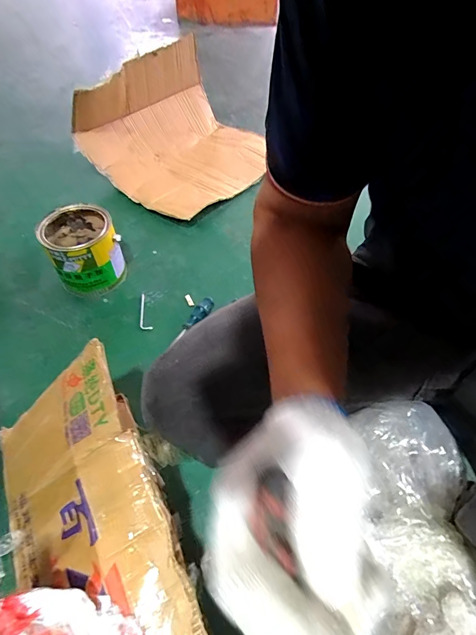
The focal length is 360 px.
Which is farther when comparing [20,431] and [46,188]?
[46,188]

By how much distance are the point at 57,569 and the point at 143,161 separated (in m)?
1.079

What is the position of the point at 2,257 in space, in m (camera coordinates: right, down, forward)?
(-0.620, -0.157, 0.942)

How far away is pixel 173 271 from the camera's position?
2.994 ft

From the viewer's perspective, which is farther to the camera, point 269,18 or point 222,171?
point 269,18

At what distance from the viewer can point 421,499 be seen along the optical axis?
0.305 m

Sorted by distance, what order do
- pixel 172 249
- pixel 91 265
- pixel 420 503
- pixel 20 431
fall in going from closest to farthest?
pixel 420 503 → pixel 20 431 → pixel 91 265 → pixel 172 249

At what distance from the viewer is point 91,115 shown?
3.287 ft

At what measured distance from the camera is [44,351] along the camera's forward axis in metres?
0.760

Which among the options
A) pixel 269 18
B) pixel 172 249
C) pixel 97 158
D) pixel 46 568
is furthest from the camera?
pixel 269 18

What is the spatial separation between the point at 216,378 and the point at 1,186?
3.517ft

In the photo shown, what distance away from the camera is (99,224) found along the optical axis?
896mm

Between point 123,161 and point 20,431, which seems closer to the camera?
point 20,431

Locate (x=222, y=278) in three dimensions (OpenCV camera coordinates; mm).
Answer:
(-39, -98, 899)

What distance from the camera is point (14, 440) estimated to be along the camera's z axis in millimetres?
572

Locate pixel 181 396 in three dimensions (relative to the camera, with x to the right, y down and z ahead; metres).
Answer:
(-0.067, 0.094, 0.430)

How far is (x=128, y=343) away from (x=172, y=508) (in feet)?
1.132

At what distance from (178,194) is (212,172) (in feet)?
0.511

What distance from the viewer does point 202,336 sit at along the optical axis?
18.32 inches

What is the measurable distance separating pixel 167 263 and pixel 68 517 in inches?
24.26

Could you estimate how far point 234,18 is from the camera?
199.3cm

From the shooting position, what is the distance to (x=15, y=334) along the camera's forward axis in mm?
798

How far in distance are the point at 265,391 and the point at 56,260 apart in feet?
1.937
